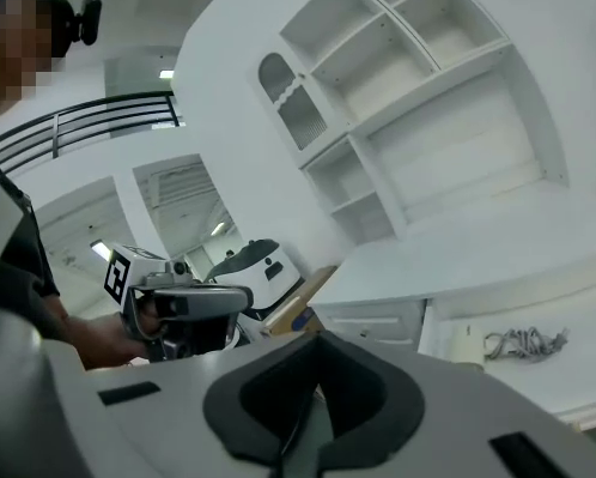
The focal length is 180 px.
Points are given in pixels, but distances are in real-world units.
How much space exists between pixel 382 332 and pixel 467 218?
0.538m

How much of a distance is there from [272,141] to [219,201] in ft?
11.395

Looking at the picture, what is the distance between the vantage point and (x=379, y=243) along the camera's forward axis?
0.820 metres

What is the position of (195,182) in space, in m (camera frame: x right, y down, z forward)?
(-1.703, -0.917, 2.760)

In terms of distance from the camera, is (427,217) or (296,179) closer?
(427,217)

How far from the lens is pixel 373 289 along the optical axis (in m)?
0.509

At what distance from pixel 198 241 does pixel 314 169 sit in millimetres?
5417

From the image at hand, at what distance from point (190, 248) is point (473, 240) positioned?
6009 mm

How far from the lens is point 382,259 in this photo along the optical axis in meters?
0.658

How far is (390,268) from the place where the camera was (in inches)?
22.04

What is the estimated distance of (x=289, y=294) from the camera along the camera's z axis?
125.3cm

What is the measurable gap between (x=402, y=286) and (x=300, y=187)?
0.939m

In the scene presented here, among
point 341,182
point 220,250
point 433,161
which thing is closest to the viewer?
point 433,161

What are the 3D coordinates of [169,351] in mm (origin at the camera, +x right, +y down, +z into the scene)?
(-155, 131, 173)

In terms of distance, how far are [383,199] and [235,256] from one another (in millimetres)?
968

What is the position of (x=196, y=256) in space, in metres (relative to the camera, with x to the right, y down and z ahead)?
(-3.143, 0.551, 5.308)

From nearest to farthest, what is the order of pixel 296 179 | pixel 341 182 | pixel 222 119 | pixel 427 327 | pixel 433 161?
pixel 427 327 < pixel 433 161 < pixel 341 182 < pixel 296 179 < pixel 222 119

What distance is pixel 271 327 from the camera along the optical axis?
0.799 m

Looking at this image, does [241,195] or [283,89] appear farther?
[241,195]

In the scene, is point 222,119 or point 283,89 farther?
point 222,119

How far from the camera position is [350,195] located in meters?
0.997

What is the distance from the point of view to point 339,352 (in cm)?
8.6

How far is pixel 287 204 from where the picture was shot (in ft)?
4.400
